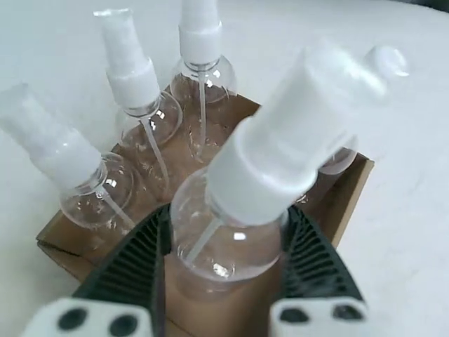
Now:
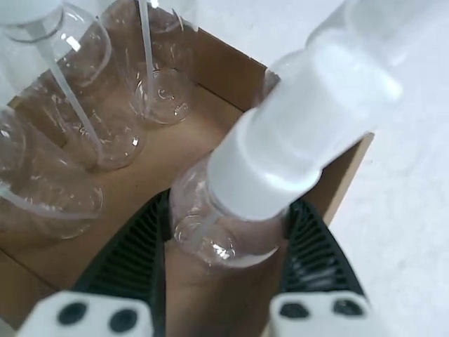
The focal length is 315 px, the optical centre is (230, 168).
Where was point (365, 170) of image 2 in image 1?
[371, 195]
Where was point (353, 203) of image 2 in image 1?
[364, 222]
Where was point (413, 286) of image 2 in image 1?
[420, 289]
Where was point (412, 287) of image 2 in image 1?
[420, 290]
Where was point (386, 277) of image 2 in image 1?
[396, 282]
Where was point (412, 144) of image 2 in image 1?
[410, 172]
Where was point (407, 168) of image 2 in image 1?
[408, 192]
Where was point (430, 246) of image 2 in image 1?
[432, 256]
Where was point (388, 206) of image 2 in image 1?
[393, 223]
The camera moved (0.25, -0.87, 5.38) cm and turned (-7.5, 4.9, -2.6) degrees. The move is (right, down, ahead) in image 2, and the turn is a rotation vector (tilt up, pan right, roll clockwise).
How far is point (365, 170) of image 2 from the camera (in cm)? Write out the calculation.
Match in image 1: (371, 195)
Lens distortion: small
Without the rotation = (371, 195) rotated by (7.5, -4.9, 2.6) degrees = (339, 159)
Shift in x = 339 - 365 = -26 px
Pixels from centre = 339 - 230 = 109 px
Depth = (focal length * move right - pixels from centre * move ahead) / shift = (315 * 0.25 - 109 * 5.38) / (-26) = (78.75 - 586.42) / (-26) = -507.67 / (-26) = 19.5 cm
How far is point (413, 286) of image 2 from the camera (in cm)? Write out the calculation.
Match in image 1: (420, 289)
Lens distortion: small
Without the rotation = (420, 289) rotated by (7.5, -4.9, 2.6) degrees = (374, 247)
Shift in x = 374 - 413 = -39 px
Pixels from centre = 374 - 230 = 144 px
Depth = (focal length * move right - pixels from centre * move ahead) / shift = (315 * 0.25 - 144 * 5.38) / (-39) = (78.75 - 774.72) / (-39) = -695.97 / (-39) = 17.8 cm
